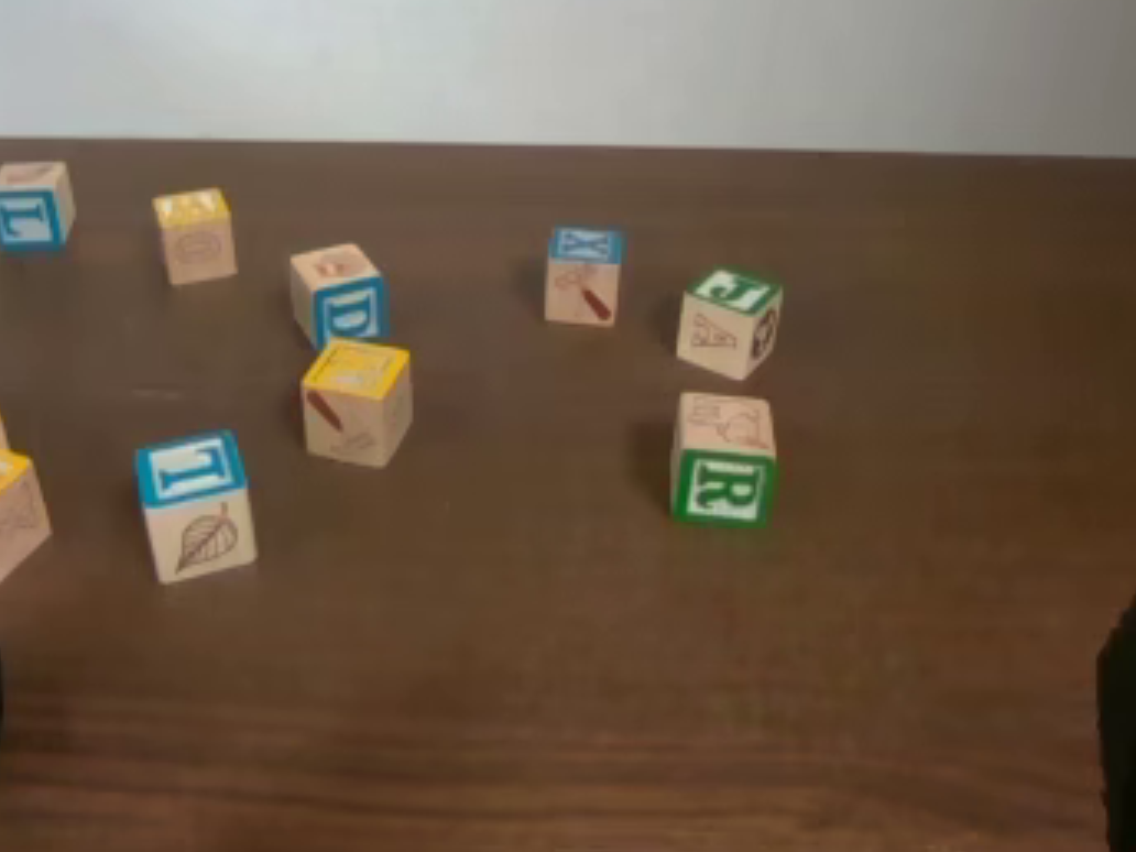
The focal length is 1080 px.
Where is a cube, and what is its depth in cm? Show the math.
Location: (189, 473)
Opposite edges: (183, 442), (212, 574)
Apparent size = √((212 − 183)² + (574 − 442)²) = 135 px
True size ≈ 4.2 cm
Distance from the camera = focal length × true size ÷ apparent size = 1080 × 4.2 ÷ 135 = 33.6 cm
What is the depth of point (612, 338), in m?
0.452
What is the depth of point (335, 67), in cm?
60.9
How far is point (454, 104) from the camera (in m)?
0.620
